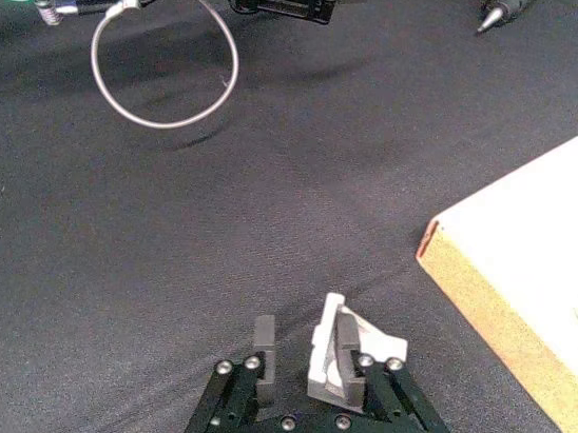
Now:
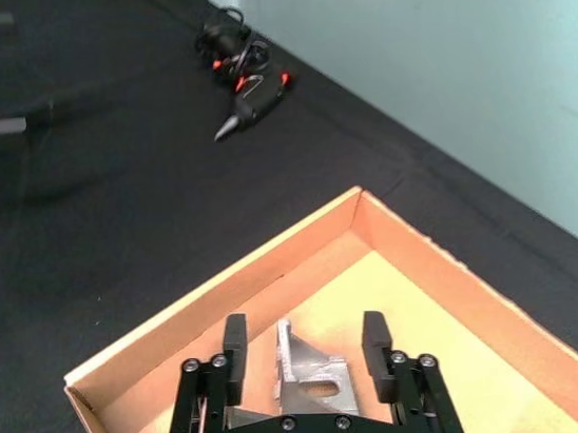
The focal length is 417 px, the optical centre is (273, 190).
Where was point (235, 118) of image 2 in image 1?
[499, 10]
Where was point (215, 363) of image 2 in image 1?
on the gripper
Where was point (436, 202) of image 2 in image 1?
out of view
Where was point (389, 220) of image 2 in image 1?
out of view
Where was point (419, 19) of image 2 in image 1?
out of view
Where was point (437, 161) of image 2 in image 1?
out of view
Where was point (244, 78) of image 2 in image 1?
out of view
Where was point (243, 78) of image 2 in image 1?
out of view
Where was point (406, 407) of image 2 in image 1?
on the gripper
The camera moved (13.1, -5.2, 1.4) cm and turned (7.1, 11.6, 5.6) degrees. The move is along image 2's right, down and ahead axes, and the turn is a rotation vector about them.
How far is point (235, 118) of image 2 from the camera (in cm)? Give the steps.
Match in image 1: (499, 10)
Lens distortion: small
Without the rotation = (499, 10) rotated by (-7.1, -11.6, -5.6) degrees = (379, 65)
Disparity in x = 379 - 235 = 144 px
Pixels from centre = 379 - 273 = 106 px
Depth = (focal length * move right - pixels from centre * move ahead) / disparity = (417 * 13.1 - 106 * 1.4) / 144 = (5462.7 - 148.4) / 144 = 5314.3 / 144 = 36.9 cm
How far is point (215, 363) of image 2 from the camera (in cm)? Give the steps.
Match in image 1: it moves with the camera, so can't triangulate
Depth ~ 13.8 cm
